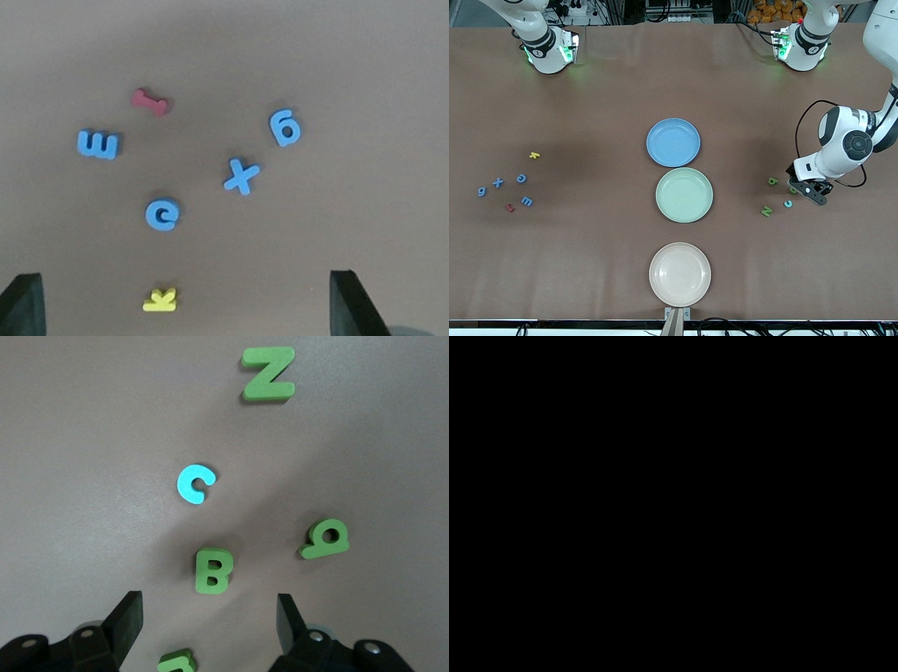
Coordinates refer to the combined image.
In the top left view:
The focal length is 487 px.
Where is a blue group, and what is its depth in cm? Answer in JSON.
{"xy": [163, 212], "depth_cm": 47.2}
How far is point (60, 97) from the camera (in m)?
0.453
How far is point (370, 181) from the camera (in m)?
0.464
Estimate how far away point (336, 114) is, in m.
0.450
